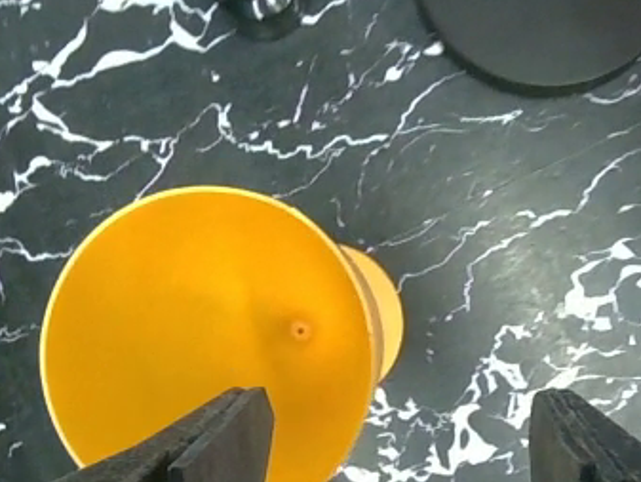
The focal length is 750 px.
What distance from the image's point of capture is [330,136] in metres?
0.352

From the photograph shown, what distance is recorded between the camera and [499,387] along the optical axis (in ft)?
1.086

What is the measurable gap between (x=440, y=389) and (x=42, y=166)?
0.212 m

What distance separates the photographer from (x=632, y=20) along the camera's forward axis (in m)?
0.312

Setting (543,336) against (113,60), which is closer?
(543,336)

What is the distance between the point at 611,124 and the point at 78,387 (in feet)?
0.818

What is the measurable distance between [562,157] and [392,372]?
0.409ft

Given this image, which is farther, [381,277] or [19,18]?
[19,18]

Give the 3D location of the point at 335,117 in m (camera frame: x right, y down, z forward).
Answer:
(0.008, -0.056, 0.352)

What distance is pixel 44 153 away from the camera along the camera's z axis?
1.232 ft

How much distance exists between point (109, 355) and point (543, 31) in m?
0.222

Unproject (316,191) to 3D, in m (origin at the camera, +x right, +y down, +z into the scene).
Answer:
(-0.001, -0.022, 0.351)

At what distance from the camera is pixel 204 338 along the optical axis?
0.256 metres

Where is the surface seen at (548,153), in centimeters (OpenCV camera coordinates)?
(10.3, -4.0, 33.4)

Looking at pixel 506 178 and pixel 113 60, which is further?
pixel 113 60

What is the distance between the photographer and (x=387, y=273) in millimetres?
343

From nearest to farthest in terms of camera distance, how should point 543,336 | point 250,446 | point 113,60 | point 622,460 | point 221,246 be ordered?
point 622,460 → point 250,446 → point 221,246 → point 543,336 → point 113,60

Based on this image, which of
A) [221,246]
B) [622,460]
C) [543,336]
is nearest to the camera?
[622,460]

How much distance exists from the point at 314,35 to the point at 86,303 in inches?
7.78

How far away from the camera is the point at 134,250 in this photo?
0.207 meters

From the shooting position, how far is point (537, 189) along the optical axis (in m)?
0.333

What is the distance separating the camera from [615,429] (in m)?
0.109

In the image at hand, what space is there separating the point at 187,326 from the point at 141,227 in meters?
0.057
